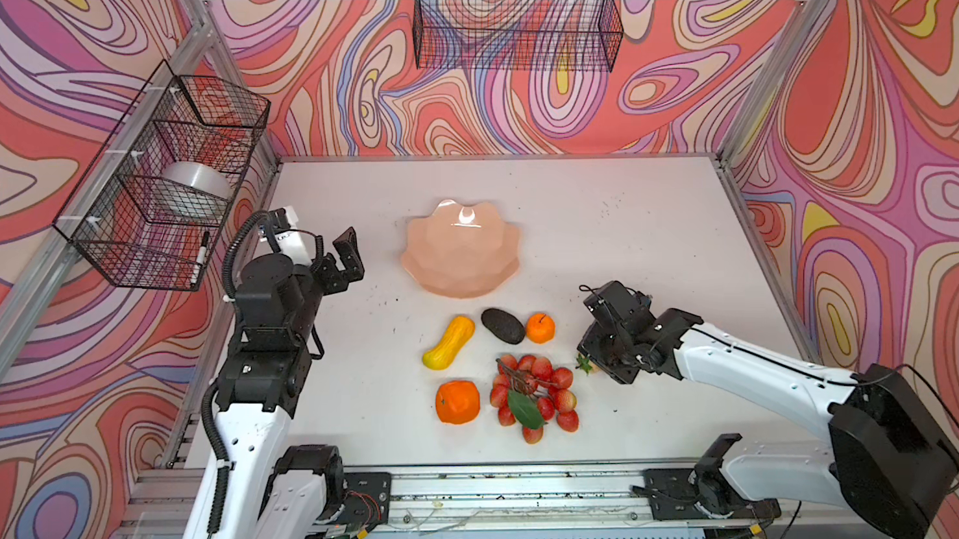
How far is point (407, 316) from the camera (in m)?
0.954
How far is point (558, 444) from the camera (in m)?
0.805
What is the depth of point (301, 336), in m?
0.573
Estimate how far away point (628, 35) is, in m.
1.040
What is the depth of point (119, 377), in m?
0.739
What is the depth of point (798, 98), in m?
1.042
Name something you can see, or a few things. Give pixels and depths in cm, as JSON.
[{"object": "red fake grape bunch", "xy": [529, 391], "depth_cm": 82.2}, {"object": "silver tape roll", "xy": [200, 174], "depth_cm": 76.1}]
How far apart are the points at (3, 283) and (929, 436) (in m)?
0.990
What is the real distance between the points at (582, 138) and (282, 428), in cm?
96.8
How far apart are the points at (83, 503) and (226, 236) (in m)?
0.404
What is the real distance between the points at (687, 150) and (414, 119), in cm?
73.9
